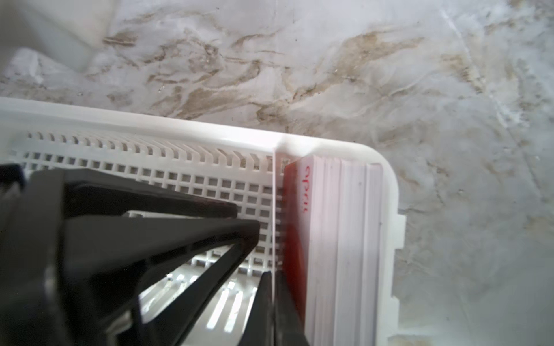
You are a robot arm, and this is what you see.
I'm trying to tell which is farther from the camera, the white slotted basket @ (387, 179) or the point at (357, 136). the point at (357, 136)
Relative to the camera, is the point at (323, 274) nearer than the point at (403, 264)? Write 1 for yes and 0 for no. 1
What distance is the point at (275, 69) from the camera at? 14.0 cm
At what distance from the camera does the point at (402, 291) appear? 12.4 cm
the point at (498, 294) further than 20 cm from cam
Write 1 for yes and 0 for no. 0
